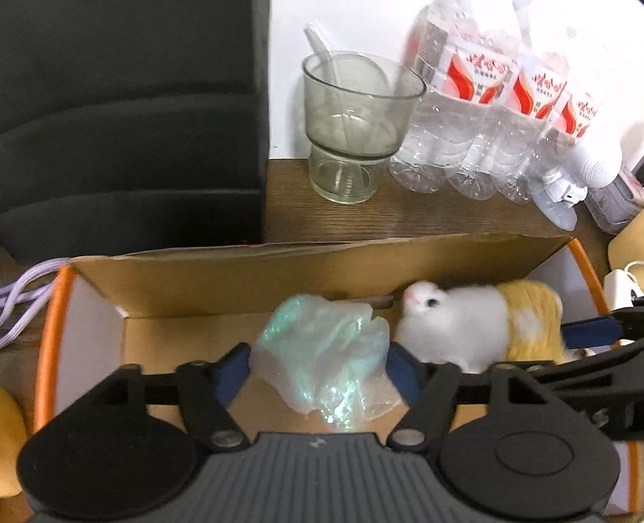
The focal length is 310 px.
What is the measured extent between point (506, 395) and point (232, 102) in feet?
0.488

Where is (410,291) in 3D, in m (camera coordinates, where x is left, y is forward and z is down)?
(-0.051, 0.173, 0.017)

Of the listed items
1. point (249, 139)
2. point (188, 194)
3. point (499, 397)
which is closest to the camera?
point (499, 397)

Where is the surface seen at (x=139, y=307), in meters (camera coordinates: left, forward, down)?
(0.114, 0.168, 0.028)

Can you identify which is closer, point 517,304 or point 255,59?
point 255,59

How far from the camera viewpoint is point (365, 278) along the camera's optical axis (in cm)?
17.2

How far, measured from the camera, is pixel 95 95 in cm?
10.2

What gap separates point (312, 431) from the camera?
0.156 meters

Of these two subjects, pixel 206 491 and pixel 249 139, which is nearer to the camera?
pixel 206 491

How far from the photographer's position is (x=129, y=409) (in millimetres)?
59

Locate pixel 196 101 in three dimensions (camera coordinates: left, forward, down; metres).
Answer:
(0.055, 0.117, -0.072)

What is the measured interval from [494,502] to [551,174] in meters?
0.363

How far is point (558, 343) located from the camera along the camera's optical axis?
0.475ft

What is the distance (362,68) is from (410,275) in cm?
16.4

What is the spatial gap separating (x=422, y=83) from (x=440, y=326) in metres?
0.162

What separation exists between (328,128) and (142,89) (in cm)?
12.2

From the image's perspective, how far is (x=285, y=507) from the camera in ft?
0.127

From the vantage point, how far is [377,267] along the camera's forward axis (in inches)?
6.49

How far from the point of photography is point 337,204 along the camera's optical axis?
0.253 m

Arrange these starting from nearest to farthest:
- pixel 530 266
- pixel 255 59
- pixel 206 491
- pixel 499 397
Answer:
pixel 206 491, pixel 499 397, pixel 255 59, pixel 530 266

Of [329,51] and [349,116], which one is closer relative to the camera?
[349,116]

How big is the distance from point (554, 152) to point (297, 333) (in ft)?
0.992

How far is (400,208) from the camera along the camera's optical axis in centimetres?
26.2
